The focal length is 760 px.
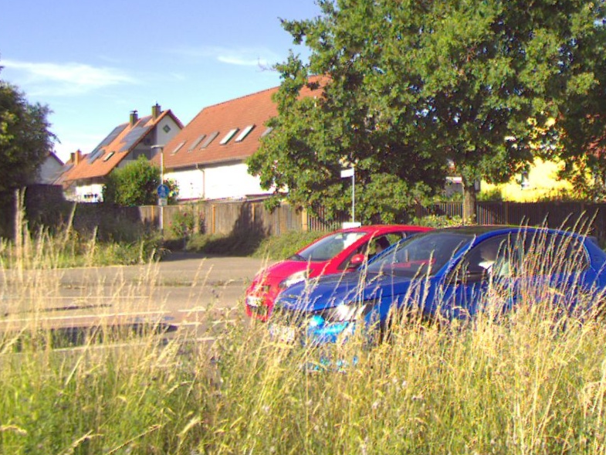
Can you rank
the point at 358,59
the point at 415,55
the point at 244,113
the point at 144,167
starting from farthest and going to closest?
1. the point at 244,113
2. the point at 144,167
3. the point at 358,59
4. the point at 415,55

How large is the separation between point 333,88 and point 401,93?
3644mm

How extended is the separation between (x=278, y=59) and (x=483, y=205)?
9.19 m

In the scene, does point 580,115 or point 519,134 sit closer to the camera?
point 519,134

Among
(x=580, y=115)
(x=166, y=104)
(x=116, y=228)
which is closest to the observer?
(x=116, y=228)

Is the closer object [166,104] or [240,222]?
[240,222]

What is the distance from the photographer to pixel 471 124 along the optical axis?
23323mm

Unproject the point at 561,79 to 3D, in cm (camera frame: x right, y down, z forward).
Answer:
(752, -411, 2160)

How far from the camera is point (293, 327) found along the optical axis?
6.79 metres

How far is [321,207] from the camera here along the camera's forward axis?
27276 mm

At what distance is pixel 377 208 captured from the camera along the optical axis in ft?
85.9

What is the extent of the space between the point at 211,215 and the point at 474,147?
13789mm

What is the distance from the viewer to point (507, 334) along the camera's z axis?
15.5ft

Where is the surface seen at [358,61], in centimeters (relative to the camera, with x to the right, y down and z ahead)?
(175, -493, 2332)

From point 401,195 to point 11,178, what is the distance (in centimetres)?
1261

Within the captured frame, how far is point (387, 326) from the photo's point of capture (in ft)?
15.1

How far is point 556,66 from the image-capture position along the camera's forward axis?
22455 mm

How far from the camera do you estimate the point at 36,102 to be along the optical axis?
57.4 m

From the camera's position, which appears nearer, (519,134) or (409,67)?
(409,67)

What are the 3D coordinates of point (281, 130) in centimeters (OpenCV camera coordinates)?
(-72, -324, 2640)

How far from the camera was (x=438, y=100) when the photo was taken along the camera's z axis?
23.9 meters

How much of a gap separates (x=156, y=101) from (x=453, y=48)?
58.9m

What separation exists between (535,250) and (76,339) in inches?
259
